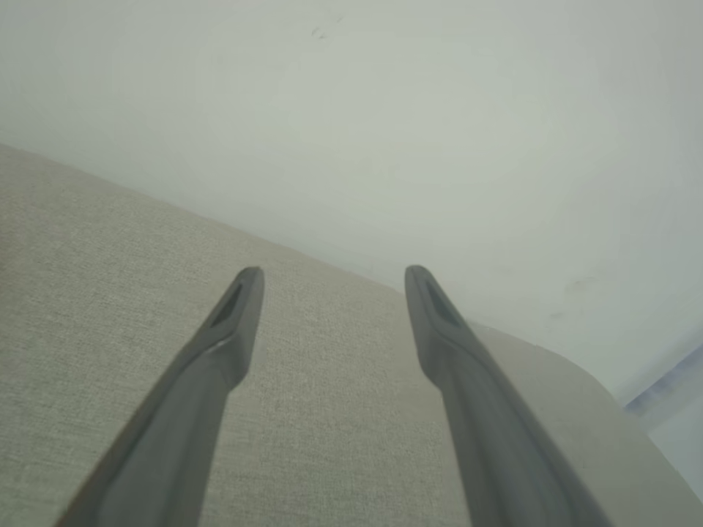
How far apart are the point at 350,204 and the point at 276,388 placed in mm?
411

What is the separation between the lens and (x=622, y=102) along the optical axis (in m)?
0.596

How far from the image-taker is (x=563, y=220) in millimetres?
707

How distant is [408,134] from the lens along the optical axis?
576 mm

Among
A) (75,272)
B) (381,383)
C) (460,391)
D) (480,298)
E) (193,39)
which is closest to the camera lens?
(460,391)

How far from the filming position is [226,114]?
523mm

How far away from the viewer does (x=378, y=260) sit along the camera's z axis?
695mm

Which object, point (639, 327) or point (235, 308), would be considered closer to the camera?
point (235, 308)

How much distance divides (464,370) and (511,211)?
68.1 cm

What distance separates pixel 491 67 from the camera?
54.0 cm

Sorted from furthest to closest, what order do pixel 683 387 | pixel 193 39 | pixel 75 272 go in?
pixel 683 387
pixel 193 39
pixel 75 272

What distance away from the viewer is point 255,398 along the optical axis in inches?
9.93

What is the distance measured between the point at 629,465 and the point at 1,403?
0.622m

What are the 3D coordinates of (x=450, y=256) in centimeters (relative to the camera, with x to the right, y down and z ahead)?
(19.6, -1.4, 71.4)

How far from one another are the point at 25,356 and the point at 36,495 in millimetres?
80

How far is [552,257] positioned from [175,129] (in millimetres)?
747

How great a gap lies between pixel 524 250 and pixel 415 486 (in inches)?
23.32

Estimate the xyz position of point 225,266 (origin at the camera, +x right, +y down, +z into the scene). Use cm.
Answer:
(-12.8, 0.3, 36.3)

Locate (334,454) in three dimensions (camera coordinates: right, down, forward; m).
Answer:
(-0.012, 0.132, 0.248)

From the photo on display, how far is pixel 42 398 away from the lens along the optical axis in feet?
0.610

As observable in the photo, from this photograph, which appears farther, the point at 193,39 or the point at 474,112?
the point at 474,112

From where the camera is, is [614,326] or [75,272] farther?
[614,326]

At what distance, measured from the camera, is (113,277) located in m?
0.277
